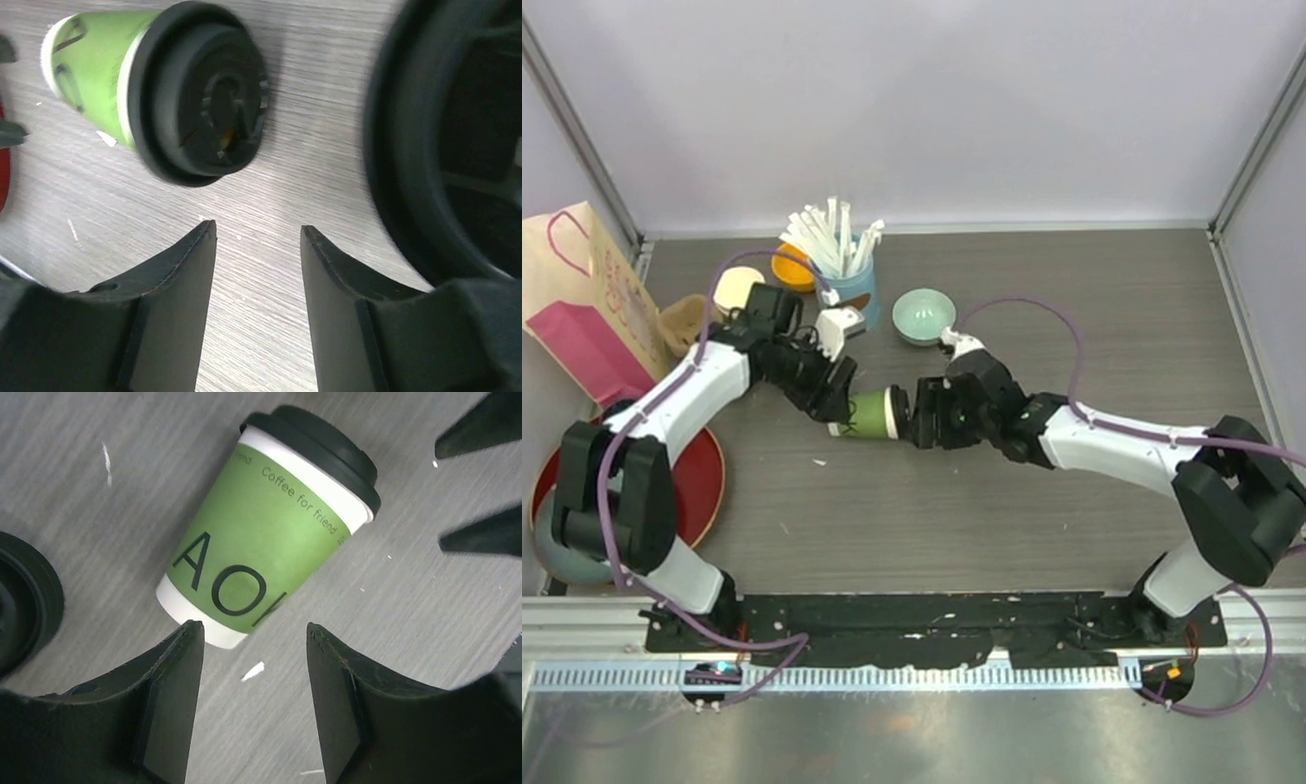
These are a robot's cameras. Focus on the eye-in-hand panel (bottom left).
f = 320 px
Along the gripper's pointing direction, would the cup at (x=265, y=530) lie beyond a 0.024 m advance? yes
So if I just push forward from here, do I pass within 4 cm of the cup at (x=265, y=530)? yes
